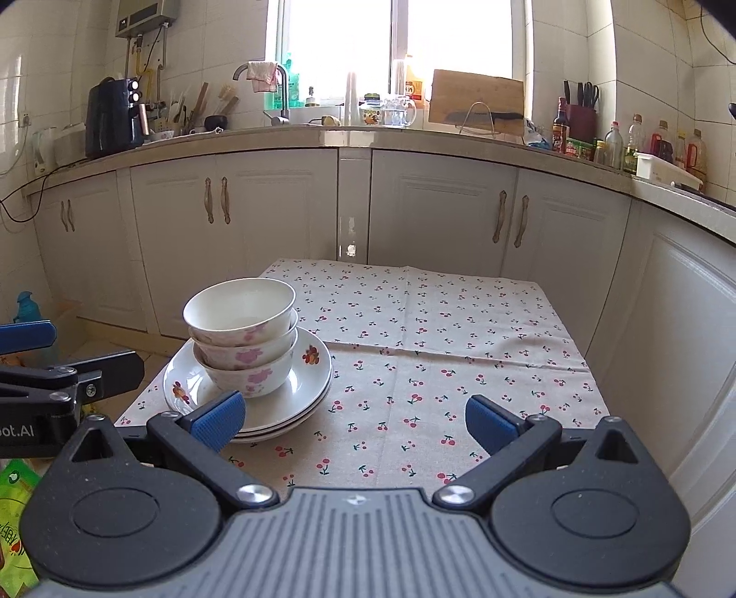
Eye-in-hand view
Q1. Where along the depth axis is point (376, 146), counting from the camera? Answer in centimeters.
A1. 75.5 cm.

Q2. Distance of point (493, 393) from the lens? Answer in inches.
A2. 14.6 in.

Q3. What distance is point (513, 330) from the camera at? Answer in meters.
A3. 0.485 m.

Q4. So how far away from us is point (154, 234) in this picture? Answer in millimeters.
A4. 1025 mm.

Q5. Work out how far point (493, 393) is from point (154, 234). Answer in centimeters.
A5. 114.5 cm.

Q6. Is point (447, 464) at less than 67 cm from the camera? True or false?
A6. True.

